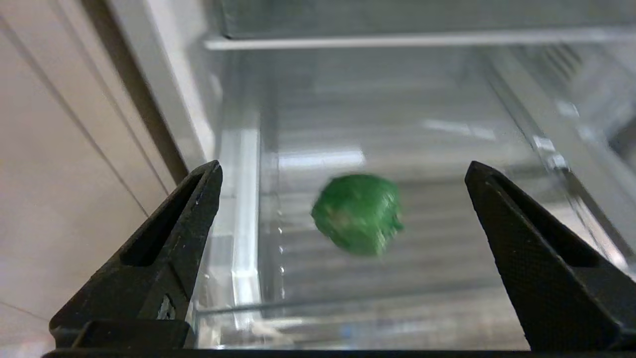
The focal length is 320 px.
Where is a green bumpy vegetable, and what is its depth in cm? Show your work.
Location: (356, 207)
Edges: (335, 244), (385, 179)
Size in the image = sqrt((385 - 335)^2 + (244 - 179)^2) = 82 px
Real size ≈ 7.3 cm
Depth = focal length * real size / size in the image = 320 * 7.3 / 82 = 28.5 cm
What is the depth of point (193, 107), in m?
0.31
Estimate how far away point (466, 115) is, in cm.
43.9
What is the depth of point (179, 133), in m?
0.33
